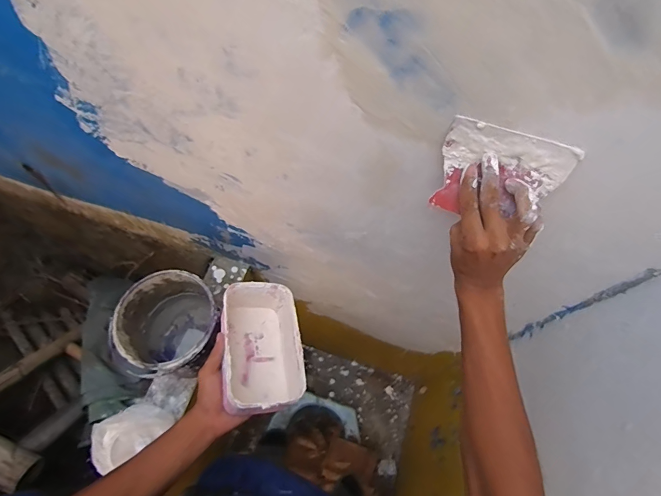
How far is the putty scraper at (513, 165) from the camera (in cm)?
39.6
